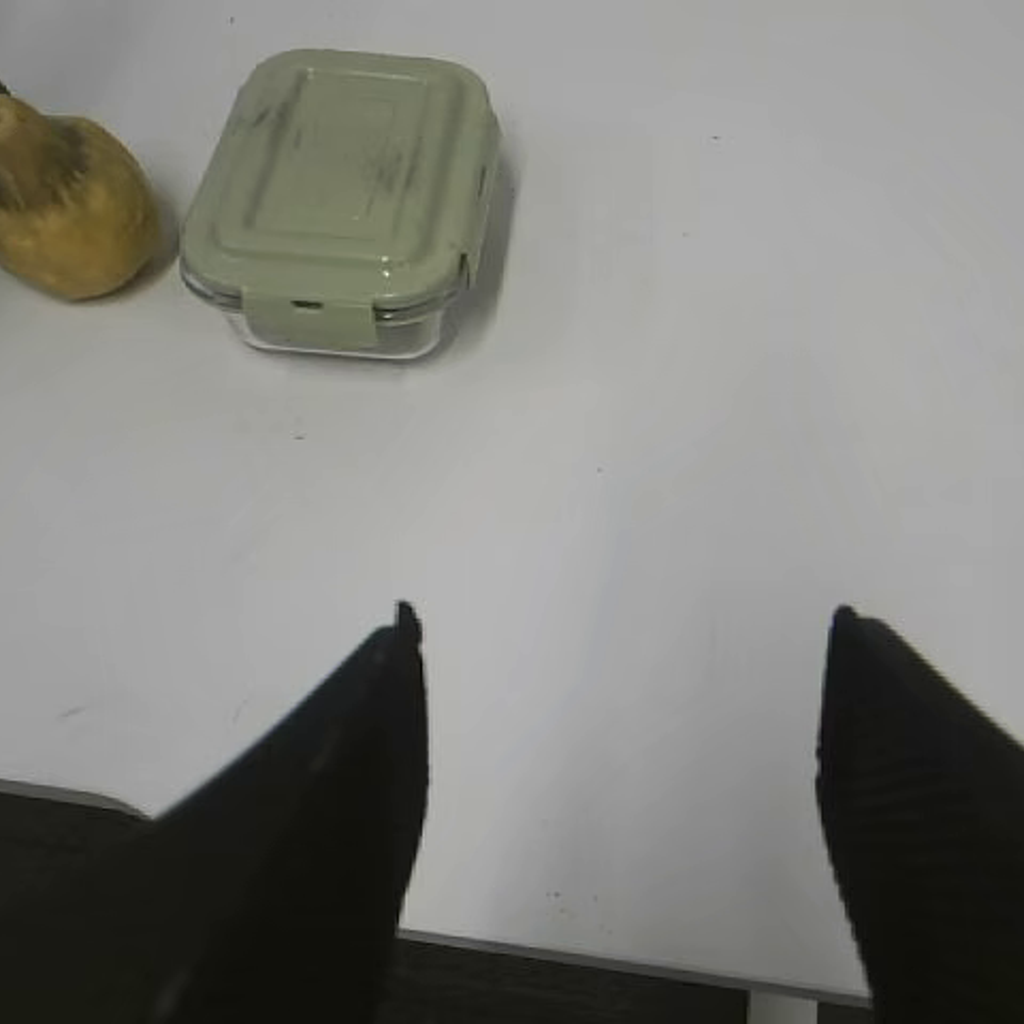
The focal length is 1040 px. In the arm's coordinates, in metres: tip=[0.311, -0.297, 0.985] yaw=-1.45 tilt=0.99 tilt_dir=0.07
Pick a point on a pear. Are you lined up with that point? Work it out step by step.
Pear: pixel (52, 195)
Where the gripper would land, going straight down: (555, 967)
Error right in the picture: about -0.190 m
Error up in the picture: about 0.252 m
Picture right, in the arm's axes = (cos(yaw), sin(yaw)) = (cos(-1.45), sin(-1.45)) = (0.121, -0.993)
Picture up, in the arm's axes = (-sin(yaw), cos(yaw)) = (0.993, 0.121)
Move = error right * picture right + error up * picture up = -0.190 * (0.121, -0.993) + 0.252 * (0.993, 0.121) = (0.227, 0.219) m
Target = tip + move = (0.311, -0.297) + (0.227, 0.219) = (0.538, -0.078) m
Distance to move = sqrt(0.227^2 + 0.219^2) = 0.315 m
Lined up (within 0.02 m)? 0.315 >= 0.02, so no
